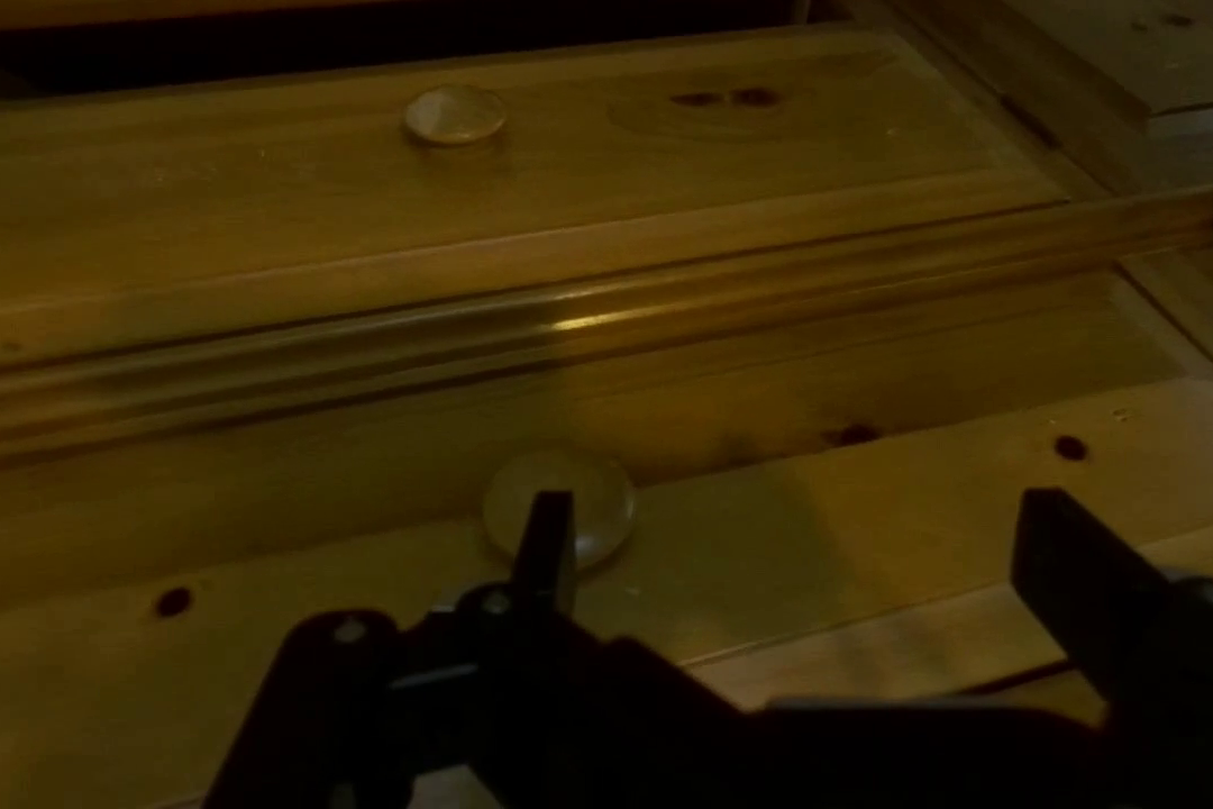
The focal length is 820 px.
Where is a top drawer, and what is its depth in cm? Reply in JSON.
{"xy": [147, 217], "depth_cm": 33.2}
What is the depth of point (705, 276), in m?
0.32
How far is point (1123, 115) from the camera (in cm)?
44.8
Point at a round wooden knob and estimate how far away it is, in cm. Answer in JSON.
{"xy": [456, 114], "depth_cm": 37.1}
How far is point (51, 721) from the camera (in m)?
0.21
